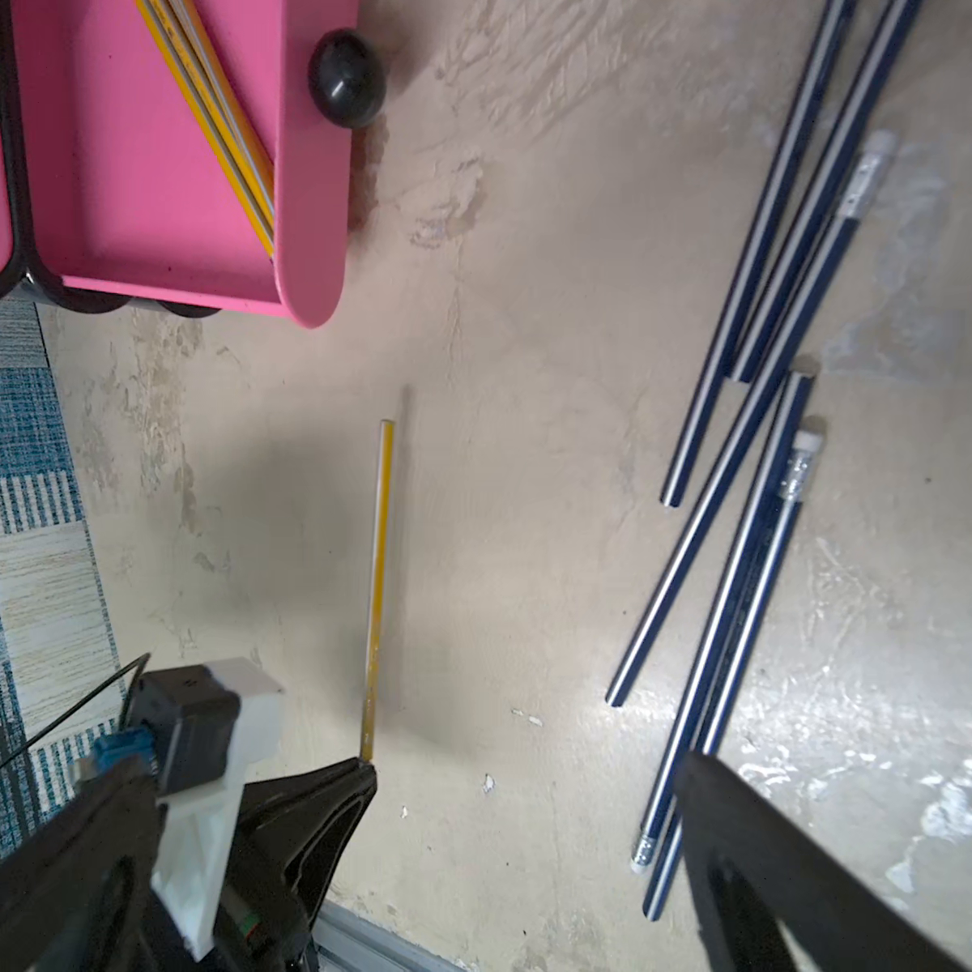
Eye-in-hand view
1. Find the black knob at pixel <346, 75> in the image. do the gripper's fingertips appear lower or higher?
lower
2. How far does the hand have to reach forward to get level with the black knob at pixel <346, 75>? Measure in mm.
188
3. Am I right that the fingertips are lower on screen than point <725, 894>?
no
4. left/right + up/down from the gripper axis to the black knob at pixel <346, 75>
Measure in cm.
left by 2.8, up by 12.4
